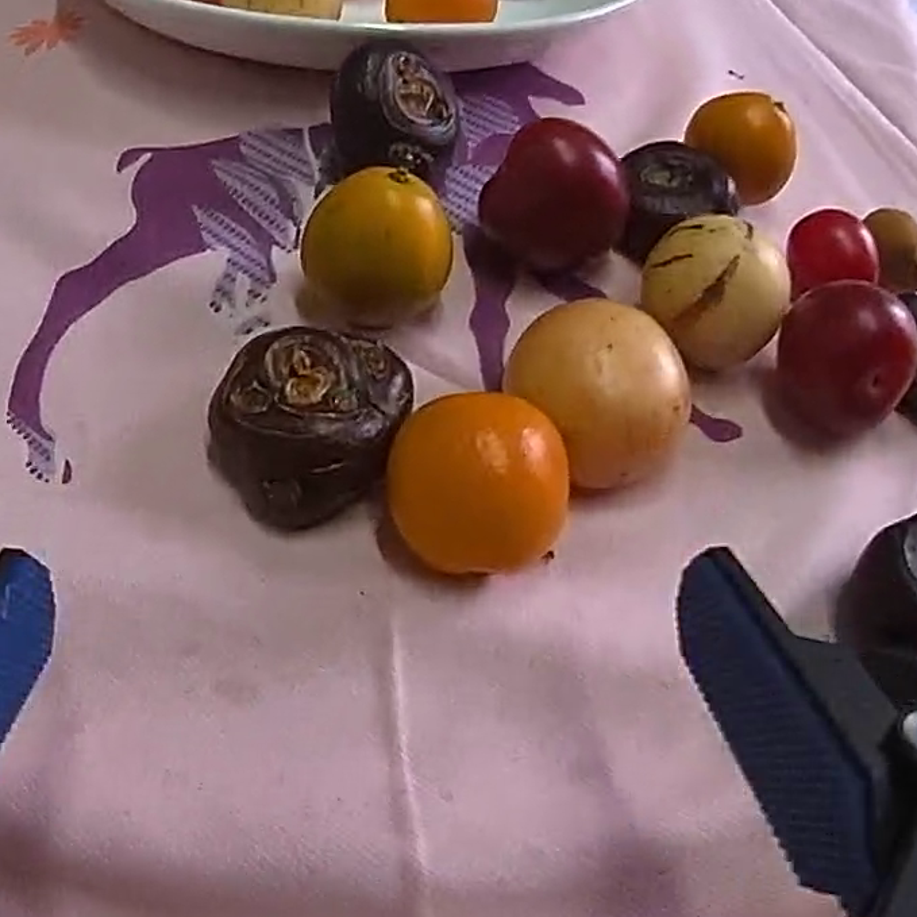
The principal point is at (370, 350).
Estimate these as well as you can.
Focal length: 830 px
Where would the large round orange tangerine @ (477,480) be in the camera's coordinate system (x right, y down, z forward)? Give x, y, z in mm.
21, 26, 150
